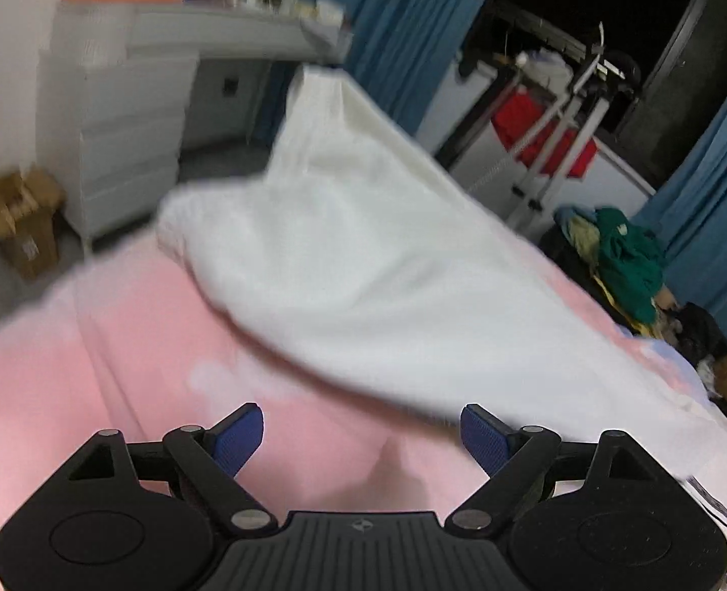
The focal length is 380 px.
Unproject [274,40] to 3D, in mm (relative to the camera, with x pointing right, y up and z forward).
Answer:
(-312, 906, 1101)

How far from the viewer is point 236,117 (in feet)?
5.804

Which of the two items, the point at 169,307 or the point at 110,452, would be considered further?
the point at 169,307

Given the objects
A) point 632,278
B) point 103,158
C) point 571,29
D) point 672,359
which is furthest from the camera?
point 571,29

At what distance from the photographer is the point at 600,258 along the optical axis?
1205 millimetres

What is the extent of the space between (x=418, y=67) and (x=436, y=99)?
0.194 m

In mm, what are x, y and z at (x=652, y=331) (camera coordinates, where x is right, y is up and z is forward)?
(1106, -117, 1148)

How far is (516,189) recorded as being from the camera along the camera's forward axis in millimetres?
1274

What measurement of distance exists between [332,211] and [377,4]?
1733 mm

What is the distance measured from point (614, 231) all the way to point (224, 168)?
1.743 m

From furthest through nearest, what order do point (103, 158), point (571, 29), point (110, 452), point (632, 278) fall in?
point (571, 29), point (632, 278), point (103, 158), point (110, 452)

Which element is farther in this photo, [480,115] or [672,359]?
[480,115]

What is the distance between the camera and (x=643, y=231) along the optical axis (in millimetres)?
1238

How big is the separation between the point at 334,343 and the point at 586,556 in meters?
0.196

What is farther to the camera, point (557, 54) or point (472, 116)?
point (557, 54)

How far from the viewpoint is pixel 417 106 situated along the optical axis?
1629 millimetres

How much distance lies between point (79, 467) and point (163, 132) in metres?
1.178

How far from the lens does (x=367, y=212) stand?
338 millimetres

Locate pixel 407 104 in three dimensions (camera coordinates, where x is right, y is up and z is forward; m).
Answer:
(0.204, 0.906, 1.635)

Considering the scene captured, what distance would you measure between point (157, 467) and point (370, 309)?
187mm

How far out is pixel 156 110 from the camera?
0.886m

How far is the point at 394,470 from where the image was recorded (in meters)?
0.213

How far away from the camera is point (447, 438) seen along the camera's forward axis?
0.816 feet
